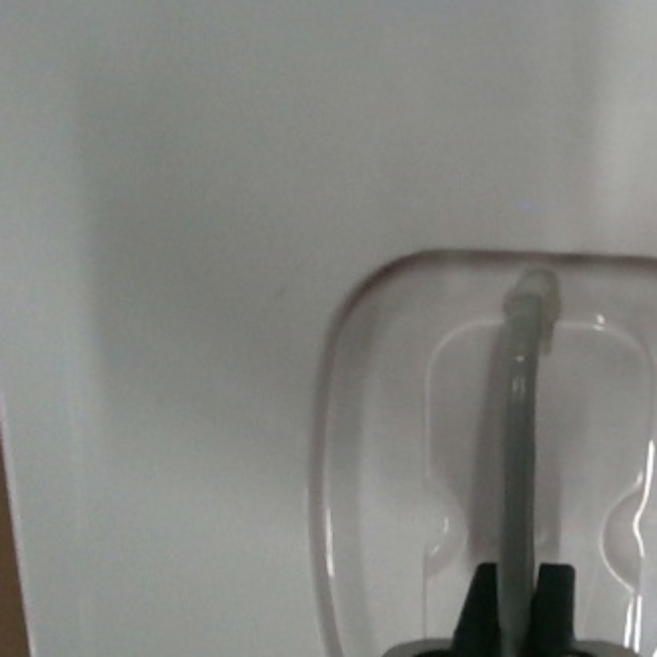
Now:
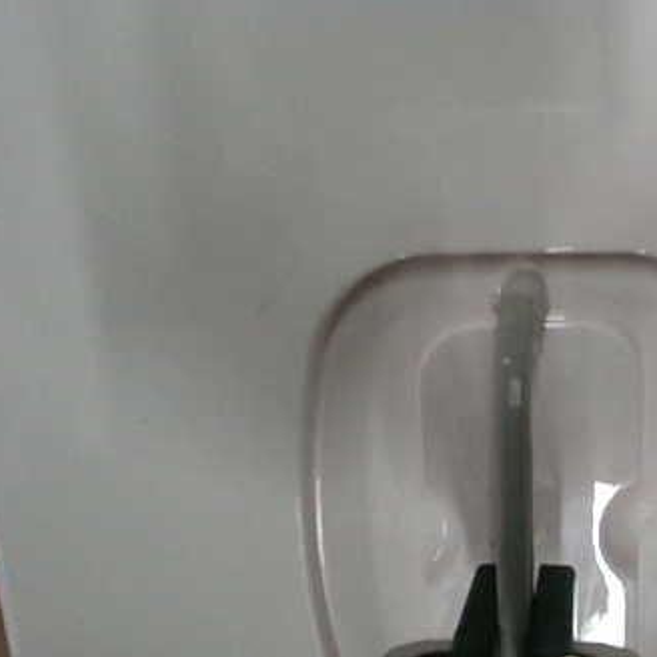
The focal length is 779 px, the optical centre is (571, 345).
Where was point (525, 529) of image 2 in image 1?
moved
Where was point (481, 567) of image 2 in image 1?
moved
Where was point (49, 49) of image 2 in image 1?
out of view
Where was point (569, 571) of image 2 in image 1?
moved
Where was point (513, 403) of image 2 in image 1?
moved
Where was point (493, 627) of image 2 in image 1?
on the gripper
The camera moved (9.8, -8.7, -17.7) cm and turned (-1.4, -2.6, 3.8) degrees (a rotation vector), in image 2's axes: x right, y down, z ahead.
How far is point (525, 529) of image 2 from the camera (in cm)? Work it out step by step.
Same point in image 1: it moved, so can't triangulate
Depth by eye: about 13.8 cm
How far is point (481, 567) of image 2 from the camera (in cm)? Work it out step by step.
Same point in image 1: it moved, so can't triangulate
Depth by eye: about 16.2 cm
